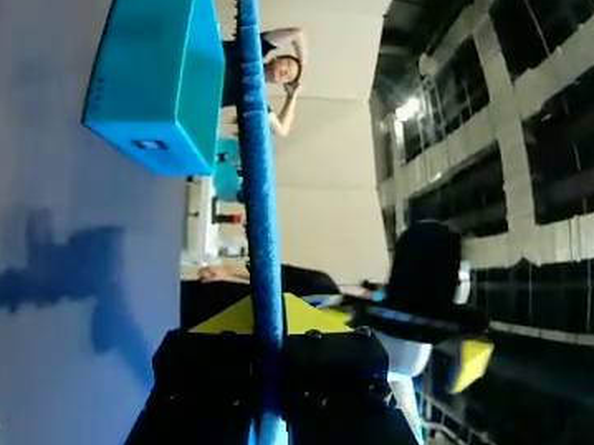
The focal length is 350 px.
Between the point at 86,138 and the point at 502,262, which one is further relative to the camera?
the point at 502,262

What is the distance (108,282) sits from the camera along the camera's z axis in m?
0.527

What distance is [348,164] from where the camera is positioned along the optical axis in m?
2.721

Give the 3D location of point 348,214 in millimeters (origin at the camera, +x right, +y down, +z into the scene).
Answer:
(379, -56, 2580)

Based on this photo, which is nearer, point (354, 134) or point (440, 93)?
point (354, 134)

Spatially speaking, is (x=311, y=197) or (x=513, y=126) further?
(x=513, y=126)

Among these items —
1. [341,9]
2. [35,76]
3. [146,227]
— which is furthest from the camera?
[341,9]

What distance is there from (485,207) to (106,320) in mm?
4769

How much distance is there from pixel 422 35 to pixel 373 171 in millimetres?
3901

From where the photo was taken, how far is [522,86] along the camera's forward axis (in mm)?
3405

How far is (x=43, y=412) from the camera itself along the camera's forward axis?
0.299 m

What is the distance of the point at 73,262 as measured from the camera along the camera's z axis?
40.8 cm

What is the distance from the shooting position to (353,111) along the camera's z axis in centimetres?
291.5

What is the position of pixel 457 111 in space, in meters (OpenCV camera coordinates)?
(2.470, -1.583, 4.726)

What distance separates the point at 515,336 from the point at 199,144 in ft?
14.649

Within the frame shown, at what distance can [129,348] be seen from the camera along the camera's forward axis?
62.1cm

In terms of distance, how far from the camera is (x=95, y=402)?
0.442 m

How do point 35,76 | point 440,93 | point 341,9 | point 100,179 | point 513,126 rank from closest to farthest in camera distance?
point 35,76 < point 100,179 < point 341,9 < point 513,126 < point 440,93

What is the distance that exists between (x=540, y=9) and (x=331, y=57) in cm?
288.8

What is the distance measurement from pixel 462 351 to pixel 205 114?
74.3cm

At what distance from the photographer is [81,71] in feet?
1.223

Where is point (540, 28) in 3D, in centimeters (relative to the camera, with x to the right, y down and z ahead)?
(294.7, -208.3, 290.7)

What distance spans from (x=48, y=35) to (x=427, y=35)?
20.065 ft
